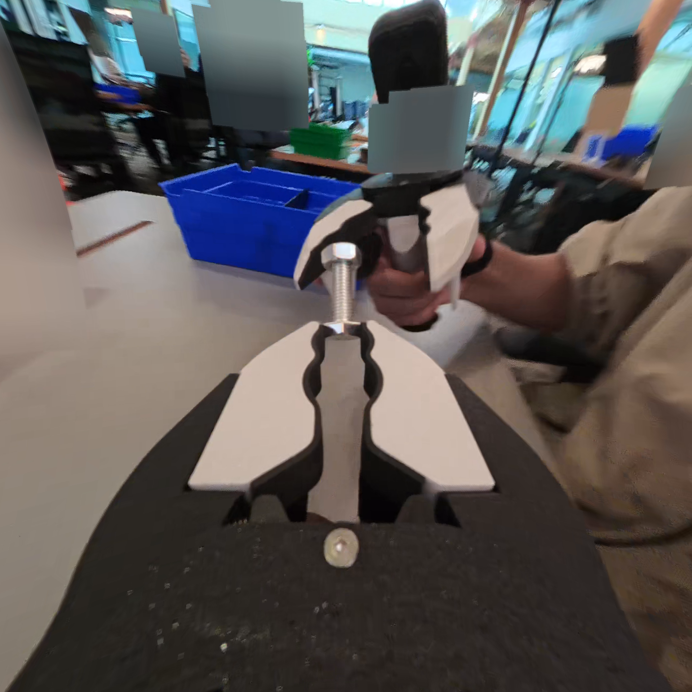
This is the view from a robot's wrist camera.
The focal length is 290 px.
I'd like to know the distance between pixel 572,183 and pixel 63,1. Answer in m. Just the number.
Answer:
6.799
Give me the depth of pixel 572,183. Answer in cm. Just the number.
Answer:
195.0
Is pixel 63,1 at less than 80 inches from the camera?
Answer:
Nope
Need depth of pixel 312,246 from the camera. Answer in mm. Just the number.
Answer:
158
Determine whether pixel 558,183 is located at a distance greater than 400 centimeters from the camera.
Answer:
Nope
